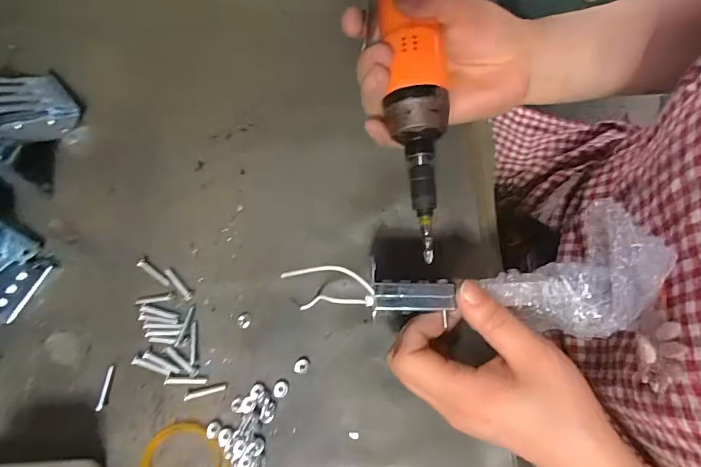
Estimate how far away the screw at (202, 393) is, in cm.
26.6
